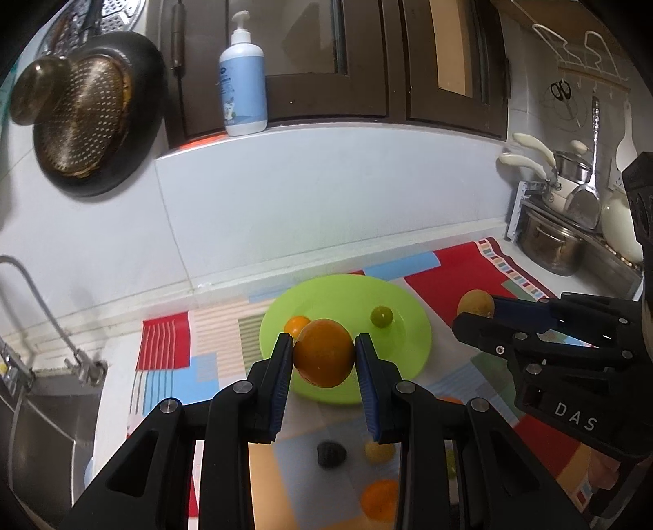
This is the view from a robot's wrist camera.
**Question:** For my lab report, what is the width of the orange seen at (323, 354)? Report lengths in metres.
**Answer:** About 0.029 m.

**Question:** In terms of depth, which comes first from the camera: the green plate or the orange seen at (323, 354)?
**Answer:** The orange.

